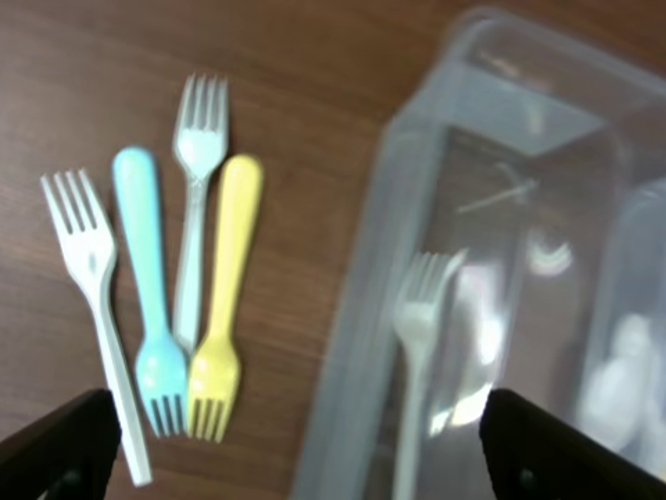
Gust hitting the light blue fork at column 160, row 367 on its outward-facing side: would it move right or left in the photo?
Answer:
Right.
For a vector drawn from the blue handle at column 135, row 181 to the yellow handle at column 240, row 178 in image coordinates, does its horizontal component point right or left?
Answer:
Right.
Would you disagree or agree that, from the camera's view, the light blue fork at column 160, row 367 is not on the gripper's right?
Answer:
Agree.
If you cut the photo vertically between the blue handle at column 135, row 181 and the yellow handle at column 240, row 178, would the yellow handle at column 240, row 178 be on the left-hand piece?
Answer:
No.
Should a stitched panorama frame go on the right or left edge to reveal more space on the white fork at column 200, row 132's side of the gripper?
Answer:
Left.
